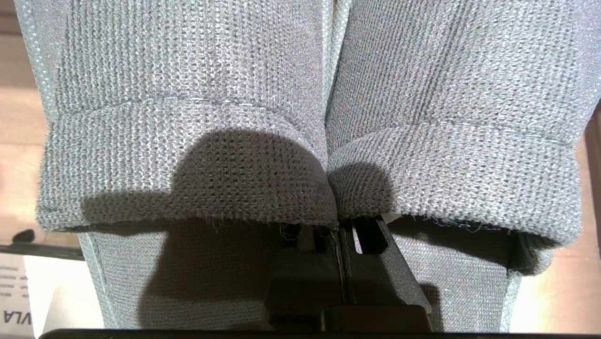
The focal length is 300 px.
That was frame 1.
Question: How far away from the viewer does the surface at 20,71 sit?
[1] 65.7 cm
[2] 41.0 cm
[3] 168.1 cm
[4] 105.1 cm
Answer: 1

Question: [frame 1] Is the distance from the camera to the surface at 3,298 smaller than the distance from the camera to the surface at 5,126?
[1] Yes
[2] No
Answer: 1

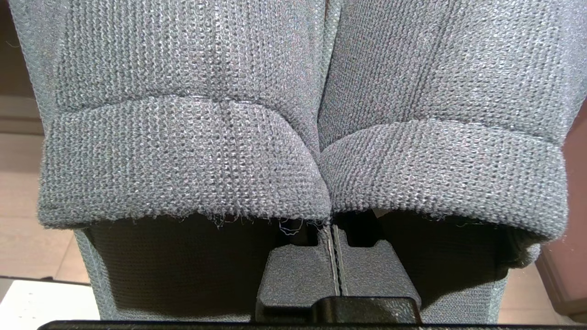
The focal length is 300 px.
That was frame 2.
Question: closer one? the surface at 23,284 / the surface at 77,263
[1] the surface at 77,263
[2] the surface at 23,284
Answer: 2

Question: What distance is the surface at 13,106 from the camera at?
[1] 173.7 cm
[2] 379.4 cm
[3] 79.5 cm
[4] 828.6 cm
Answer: 3

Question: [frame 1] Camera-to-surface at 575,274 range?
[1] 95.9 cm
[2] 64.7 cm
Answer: 2

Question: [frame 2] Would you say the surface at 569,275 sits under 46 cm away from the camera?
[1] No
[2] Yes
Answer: 1

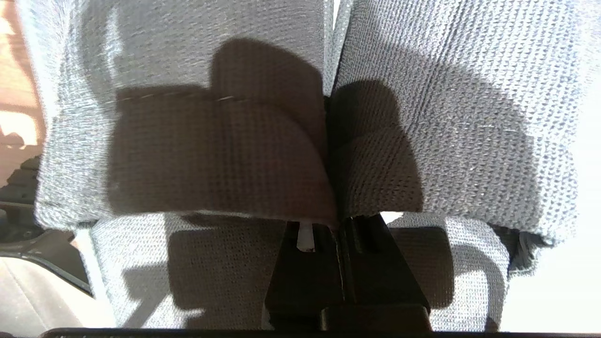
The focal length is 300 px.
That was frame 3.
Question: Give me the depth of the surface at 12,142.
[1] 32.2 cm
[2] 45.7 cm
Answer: 2

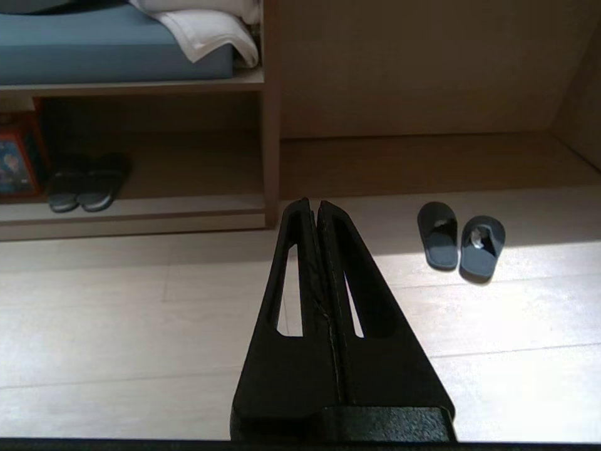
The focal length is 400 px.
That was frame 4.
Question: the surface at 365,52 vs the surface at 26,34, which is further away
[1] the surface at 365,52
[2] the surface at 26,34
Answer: 1

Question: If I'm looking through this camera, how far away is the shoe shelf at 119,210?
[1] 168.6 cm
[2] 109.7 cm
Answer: 2

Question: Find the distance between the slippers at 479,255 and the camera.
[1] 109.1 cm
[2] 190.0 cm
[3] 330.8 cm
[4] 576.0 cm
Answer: 1

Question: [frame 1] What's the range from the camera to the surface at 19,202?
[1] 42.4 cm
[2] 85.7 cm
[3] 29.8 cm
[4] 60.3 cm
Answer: 4

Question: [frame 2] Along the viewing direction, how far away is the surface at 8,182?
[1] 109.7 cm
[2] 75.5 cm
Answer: 2

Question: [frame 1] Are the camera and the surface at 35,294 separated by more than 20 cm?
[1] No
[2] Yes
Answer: 2

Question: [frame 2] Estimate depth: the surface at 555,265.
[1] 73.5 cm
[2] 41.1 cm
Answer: 1

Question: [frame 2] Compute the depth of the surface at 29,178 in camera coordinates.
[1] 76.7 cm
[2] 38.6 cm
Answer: 1

